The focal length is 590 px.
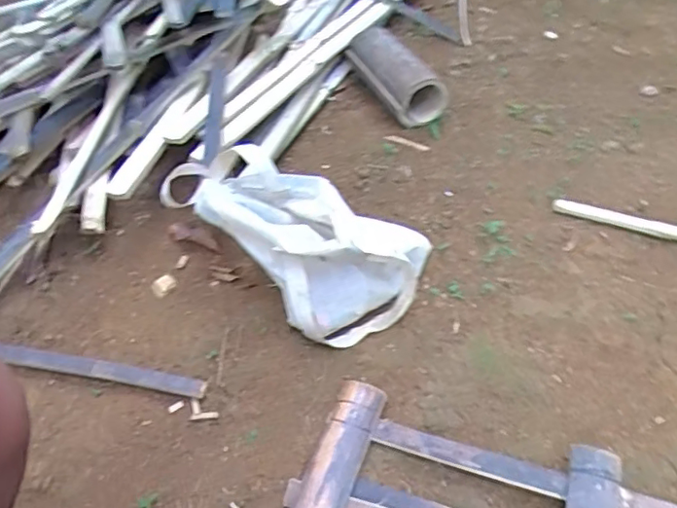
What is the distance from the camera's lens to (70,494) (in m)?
0.68

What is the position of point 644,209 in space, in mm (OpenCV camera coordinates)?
(490, -71, 937)

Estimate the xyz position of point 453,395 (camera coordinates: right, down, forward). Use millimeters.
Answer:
(143, 175, 725)

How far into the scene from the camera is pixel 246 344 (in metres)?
0.81

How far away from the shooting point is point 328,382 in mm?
754

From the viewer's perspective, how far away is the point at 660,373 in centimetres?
73.8

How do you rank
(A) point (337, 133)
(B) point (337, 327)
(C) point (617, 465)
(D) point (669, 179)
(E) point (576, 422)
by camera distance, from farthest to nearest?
(A) point (337, 133), (D) point (669, 179), (B) point (337, 327), (E) point (576, 422), (C) point (617, 465)

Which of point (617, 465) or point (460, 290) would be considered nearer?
point (617, 465)

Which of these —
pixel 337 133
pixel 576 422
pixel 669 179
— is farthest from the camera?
pixel 337 133

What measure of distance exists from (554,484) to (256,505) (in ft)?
1.08

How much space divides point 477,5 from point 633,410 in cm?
119.0

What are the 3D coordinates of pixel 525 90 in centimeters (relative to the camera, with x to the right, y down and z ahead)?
(38.7, -33.7, 121.0)

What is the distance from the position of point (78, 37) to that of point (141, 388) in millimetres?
715

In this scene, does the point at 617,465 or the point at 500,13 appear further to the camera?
the point at 500,13

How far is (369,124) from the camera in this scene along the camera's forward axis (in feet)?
3.81

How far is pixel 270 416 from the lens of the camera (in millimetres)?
737

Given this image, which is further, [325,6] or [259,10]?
[325,6]

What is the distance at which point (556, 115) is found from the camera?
1.14 meters

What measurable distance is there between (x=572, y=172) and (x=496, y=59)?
444 mm

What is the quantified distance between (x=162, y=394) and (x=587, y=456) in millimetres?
519

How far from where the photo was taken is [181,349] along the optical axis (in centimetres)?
81.3

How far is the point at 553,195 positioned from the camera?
3.174ft

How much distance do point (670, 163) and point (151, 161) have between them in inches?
35.23
